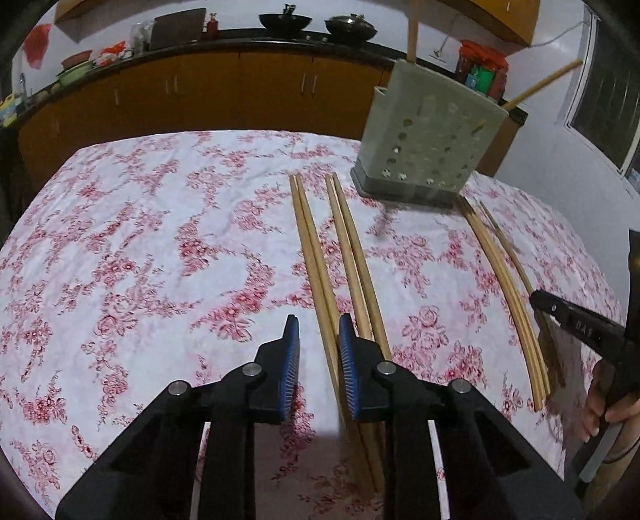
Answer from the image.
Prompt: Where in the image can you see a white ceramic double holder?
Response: not visible

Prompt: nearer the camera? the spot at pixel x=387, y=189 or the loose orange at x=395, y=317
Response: not in view

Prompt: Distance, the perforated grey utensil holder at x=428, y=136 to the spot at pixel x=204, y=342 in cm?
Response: 25 cm

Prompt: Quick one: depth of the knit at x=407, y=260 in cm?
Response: can't see any knit

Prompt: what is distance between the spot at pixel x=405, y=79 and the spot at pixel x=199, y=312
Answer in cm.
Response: 23 cm

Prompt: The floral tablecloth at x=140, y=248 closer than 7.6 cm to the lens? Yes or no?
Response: no

